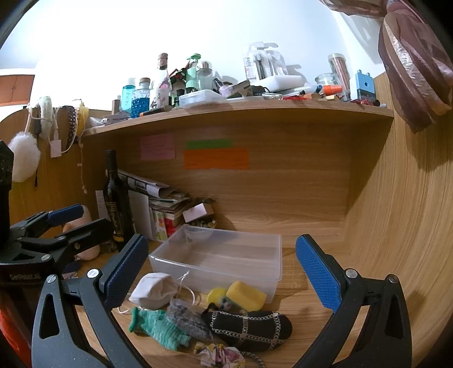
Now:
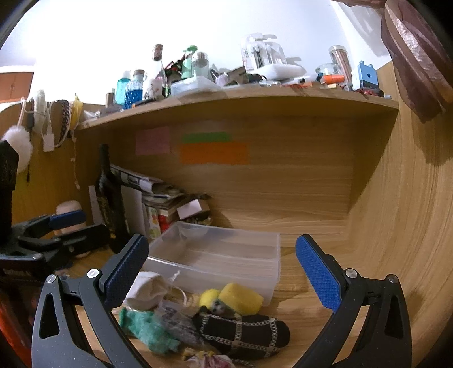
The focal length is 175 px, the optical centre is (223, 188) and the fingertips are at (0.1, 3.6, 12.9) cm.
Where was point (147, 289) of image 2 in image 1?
[158, 289]
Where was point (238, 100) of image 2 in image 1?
[242, 111]
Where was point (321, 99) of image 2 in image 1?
[319, 110]
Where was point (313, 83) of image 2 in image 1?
[312, 95]
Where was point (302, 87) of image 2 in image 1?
[302, 100]
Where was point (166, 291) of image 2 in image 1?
[175, 291]
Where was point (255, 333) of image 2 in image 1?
[260, 327]
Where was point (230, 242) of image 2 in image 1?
[233, 244]
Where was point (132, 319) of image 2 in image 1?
[144, 317]
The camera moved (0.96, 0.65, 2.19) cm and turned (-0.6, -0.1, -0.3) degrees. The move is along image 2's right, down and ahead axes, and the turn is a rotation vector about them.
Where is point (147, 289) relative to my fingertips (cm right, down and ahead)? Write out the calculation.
Match in image 1: (158, 289)
Lens distortion: too large to triangulate
Estimated depth ~ 21.8 cm
Right of the camera ~ -11.8 cm
Down from the camera ~ 15.5 cm
Offset = (right, down, depth) - fingertips = (-11.8, 15.5, 21.8) - (0.1, 3.6, 12.9) = (-11.9, 11.9, 8.9) cm
Between the fingers? no
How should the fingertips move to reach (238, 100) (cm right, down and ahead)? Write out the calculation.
Match in image 1: (242, 111)
Lens distortion: small
With the camera's turn undone = (242, 111) rotated by (0.6, 0.1, 0.3) degrees = (243, 109)
Shift in y = 109 - 100 = 9 px, too small to triangulate
Estimated depth ~ 24.3 cm
Right of the camera ~ 2.3 cm
Down from the camera ~ -13.5 cm
Offset = (right, down, depth) - fingertips = (2.3, -13.5, 24.3) - (0.1, 3.6, 12.9) = (2.2, -17.1, 11.4) cm
Between the fingers? no
